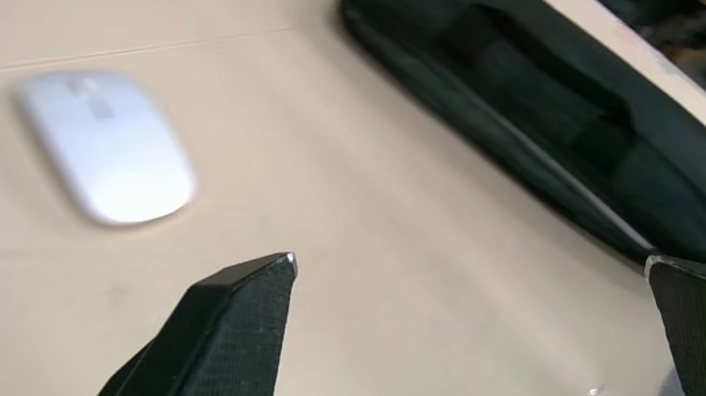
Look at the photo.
depth at the mouse:
10.6 in.
the mouse aperture needed:
2.7 in.
